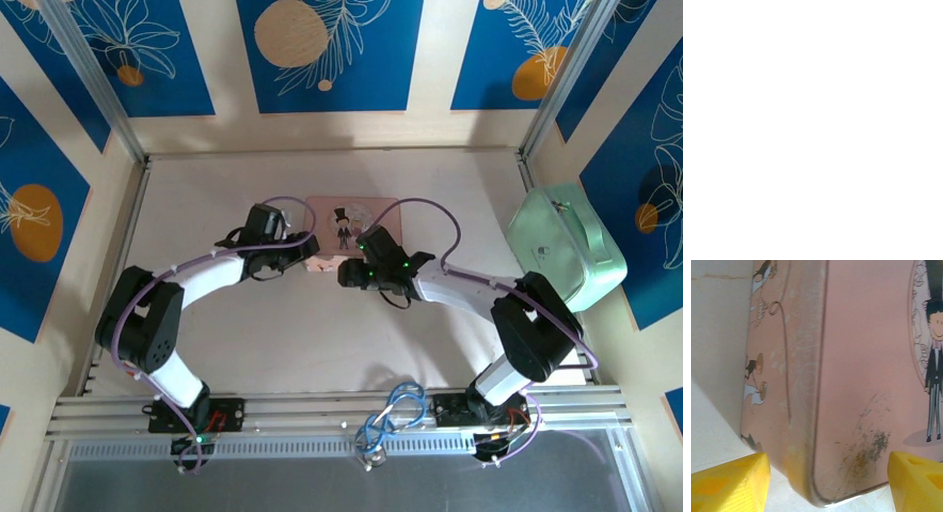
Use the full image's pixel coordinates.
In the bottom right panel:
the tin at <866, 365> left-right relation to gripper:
right
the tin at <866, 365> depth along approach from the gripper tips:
1.5 centimeters
